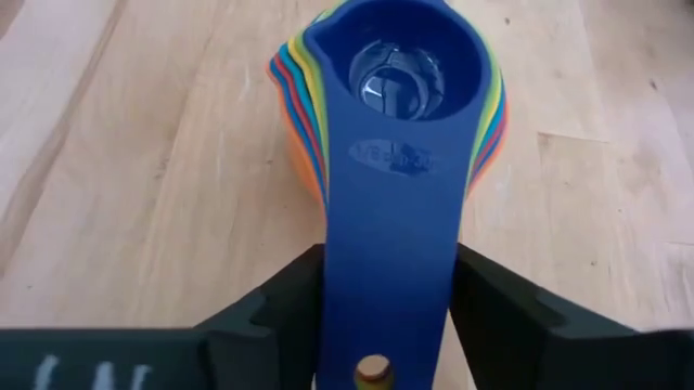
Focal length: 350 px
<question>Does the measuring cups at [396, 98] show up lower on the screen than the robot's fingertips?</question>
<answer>no</answer>
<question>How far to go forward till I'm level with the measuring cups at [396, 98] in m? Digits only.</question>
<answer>0.014</answer>
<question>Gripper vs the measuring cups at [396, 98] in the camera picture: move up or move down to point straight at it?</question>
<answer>up</answer>
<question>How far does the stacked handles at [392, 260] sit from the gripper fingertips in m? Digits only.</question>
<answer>0.025</answer>
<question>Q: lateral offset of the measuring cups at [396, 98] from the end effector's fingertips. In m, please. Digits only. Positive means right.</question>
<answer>0.004</answer>
